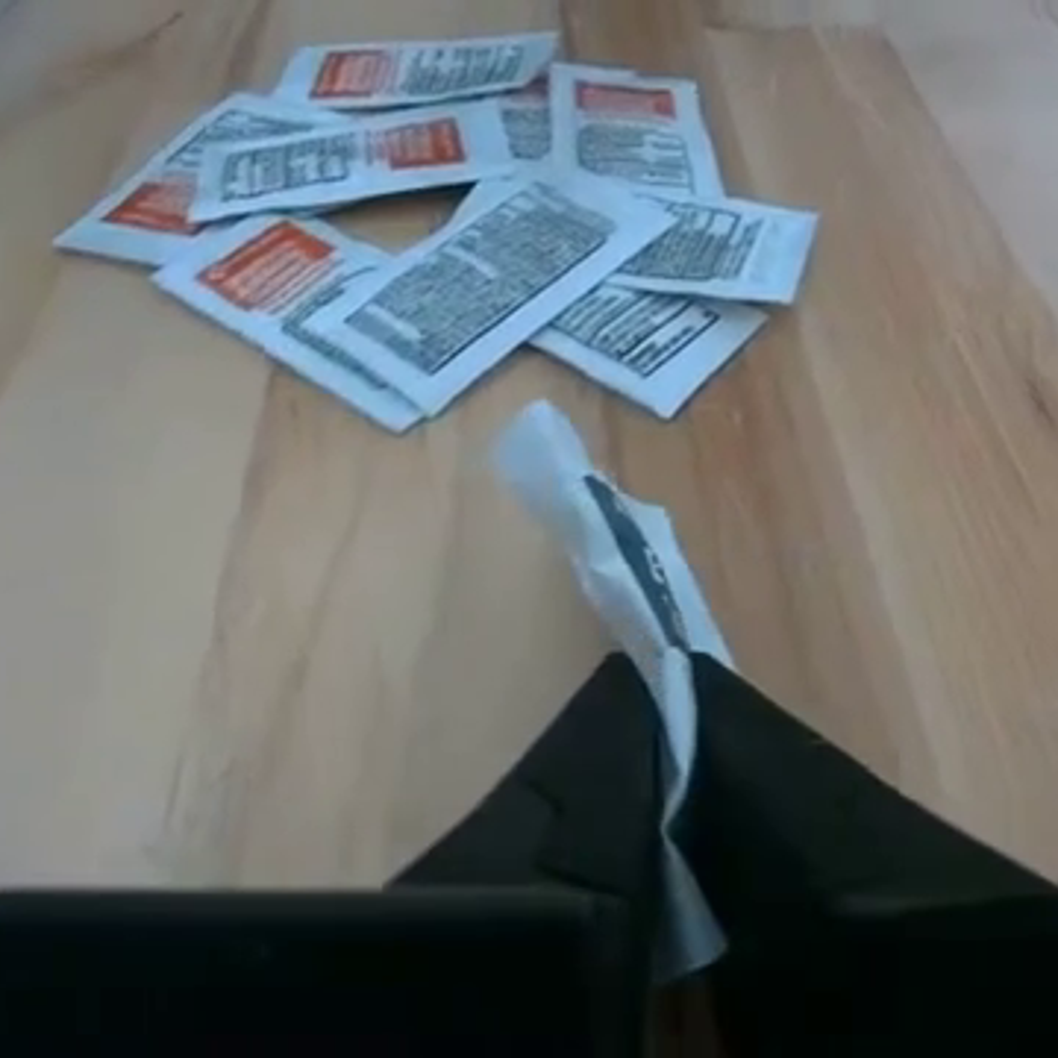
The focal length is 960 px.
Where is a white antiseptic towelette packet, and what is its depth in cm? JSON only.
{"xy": [424, 148], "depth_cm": 19.0}
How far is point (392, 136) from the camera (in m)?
0.194
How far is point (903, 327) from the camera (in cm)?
15.9
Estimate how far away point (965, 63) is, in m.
0.220
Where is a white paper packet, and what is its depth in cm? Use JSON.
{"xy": [398, 72], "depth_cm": 22.0}
